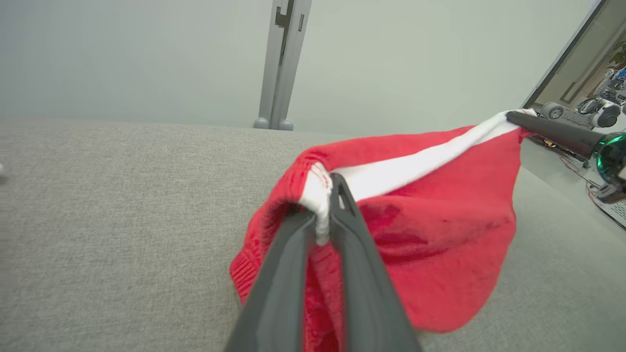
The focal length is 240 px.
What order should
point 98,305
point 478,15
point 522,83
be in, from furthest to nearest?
point 522,83 → point 478,15 → point 98,305

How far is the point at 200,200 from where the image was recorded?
208mm

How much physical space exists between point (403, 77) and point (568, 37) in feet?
2.15

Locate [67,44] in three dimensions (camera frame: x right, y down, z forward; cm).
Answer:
(-46.5, -23.5, 42.2)

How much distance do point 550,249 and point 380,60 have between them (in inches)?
21.13

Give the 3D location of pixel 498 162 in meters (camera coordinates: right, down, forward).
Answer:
(0.171, -0.005, 0.216)

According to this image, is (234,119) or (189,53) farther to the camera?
(234,119)

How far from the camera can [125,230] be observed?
169 mm

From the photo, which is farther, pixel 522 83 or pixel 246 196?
pixel 522 83

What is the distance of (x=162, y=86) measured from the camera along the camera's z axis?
522 millimetres

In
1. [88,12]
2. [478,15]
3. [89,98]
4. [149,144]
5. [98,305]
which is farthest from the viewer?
[478,15]

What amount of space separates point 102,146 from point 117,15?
13.87 inches

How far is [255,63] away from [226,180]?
16.08 inches

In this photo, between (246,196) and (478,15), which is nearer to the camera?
(246,196)

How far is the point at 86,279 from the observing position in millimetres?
139

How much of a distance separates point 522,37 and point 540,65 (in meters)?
0.20

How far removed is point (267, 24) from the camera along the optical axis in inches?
19.98

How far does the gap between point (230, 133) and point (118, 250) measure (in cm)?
20.1

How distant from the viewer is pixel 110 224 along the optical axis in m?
0.17

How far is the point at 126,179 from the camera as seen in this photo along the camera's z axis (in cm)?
20.6

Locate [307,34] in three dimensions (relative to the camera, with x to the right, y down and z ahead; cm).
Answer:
(-1.2, -30.8, 54.5)

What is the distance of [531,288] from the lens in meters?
0.23

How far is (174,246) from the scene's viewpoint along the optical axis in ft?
0.56
